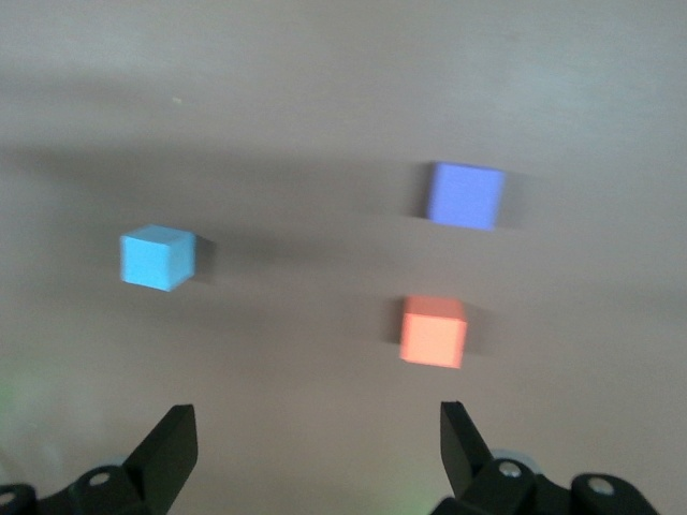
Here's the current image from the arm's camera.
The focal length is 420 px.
Want the blue block at pixel (158, 254) closer to the image centre? Push it from which side, left or right?
left

Would a robot be mistaken if it reported that the orange block at pixel (435, 324) appears left of the blue block at pixel (158, 254) in the camera image?
yes

